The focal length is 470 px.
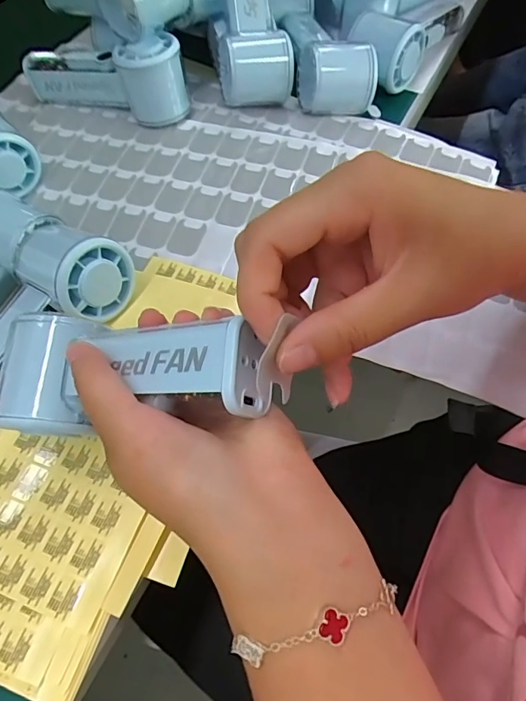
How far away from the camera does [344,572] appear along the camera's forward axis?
0.158m

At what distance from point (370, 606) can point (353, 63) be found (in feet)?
1.409

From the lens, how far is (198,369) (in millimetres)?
185

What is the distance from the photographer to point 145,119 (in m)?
0.437

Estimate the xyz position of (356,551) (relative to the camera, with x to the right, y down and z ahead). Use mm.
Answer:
(34, 72, 169)

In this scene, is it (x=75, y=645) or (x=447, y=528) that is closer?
(x=75, y=645)

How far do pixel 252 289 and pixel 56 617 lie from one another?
20.3 centimetres

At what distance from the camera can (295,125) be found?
1.433ft

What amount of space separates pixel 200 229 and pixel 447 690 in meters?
0.357

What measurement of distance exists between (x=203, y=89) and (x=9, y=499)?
408 millimetres

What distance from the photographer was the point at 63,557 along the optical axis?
9.97 inches

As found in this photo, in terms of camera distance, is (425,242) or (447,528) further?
(447,528)

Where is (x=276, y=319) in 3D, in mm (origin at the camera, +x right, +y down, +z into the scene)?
(5, -11, 171)

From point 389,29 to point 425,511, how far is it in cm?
49.6

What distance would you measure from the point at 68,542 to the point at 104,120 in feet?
1.255

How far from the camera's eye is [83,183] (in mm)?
404

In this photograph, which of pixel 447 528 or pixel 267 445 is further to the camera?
pixel 447 528

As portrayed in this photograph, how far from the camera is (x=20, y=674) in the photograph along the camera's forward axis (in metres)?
0.230

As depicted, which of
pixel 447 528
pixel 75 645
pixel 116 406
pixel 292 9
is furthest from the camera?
pixel 292 9

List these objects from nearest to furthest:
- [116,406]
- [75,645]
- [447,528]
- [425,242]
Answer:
1. [425,242]
2. [116,406]
3. [75,645]
4. [447,528]

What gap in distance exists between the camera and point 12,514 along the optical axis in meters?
0.264

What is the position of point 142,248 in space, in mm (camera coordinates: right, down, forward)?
(-94, -80, 366)

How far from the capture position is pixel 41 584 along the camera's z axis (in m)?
0.248
